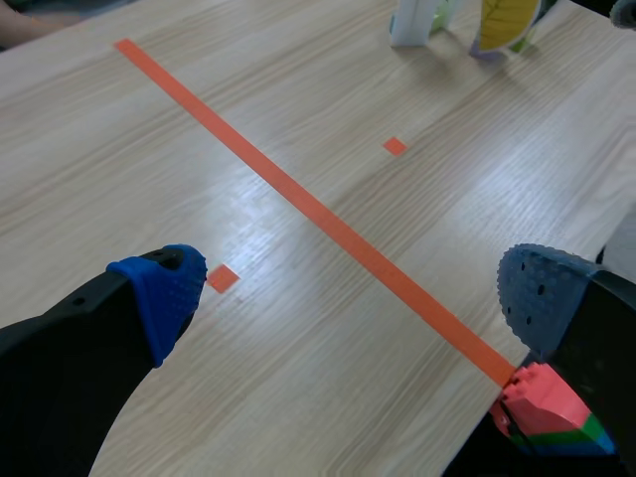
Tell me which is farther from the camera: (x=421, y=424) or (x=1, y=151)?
(x=1, y=151)

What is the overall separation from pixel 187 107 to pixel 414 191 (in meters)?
0.24

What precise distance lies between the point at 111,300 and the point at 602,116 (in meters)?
0.52

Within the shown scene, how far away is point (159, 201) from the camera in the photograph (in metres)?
0.34

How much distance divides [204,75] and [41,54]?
18.2cm

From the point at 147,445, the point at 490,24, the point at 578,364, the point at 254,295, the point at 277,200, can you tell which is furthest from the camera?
the point at 490,24

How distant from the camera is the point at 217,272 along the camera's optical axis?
311 mm

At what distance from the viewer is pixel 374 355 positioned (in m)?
0.29

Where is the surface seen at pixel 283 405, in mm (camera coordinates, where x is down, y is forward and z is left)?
(109, 266, 26)

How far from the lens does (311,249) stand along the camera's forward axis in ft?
1.07

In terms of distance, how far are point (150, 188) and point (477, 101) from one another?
0.35 m

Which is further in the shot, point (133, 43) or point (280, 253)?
point (133, 43)

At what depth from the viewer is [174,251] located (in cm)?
10.1

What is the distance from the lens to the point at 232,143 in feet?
1.24

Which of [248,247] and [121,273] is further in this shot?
[248,247]

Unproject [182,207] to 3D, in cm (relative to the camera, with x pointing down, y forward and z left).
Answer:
(-3.4, 33.9, 12.1)

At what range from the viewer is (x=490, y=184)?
0.37m

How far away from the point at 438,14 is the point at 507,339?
1.348ft

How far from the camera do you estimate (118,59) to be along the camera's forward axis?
1.405ft

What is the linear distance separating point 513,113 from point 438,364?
29.7cm

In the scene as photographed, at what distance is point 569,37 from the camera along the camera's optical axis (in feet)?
1.64

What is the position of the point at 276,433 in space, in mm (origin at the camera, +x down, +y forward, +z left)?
(124, 257, 29)

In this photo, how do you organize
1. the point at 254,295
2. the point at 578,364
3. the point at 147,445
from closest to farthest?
the point at 578,364
the point at 147,445
the point at 254,295
